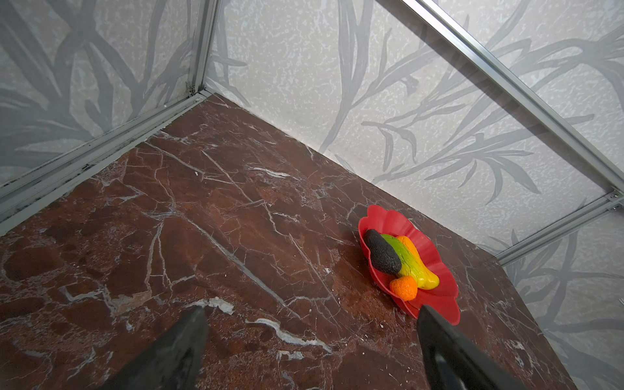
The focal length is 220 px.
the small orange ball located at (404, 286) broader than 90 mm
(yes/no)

no

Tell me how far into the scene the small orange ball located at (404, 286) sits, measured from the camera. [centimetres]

Relative to the camera, the small orange ball located at (404, 286) sits at a depth of 39.9 cm.

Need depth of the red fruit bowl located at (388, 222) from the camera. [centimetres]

The estimated depth of the red fruit bowl located at (388, 222) from the camera is 53.8 cm.

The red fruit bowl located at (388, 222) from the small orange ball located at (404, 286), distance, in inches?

The straight-line distance between the red fruit bowl located at (388, 222) and the small orange ball located at (404, 286) is 6.6 in.

